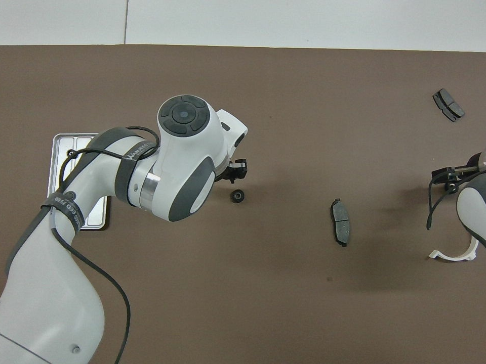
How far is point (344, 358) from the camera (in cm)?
82.4
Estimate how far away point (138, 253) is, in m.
0.853
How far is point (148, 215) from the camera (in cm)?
86.4
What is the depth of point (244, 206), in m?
0.871
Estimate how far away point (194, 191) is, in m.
0.879
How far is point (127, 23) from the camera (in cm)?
94.0
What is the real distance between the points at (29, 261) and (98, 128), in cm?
57.9
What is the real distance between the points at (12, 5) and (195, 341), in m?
1.023
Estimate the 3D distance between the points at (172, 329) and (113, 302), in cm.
15.3
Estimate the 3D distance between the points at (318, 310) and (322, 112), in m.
0.498
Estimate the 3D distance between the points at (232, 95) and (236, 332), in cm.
59.6
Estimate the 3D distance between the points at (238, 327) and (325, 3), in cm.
88.4
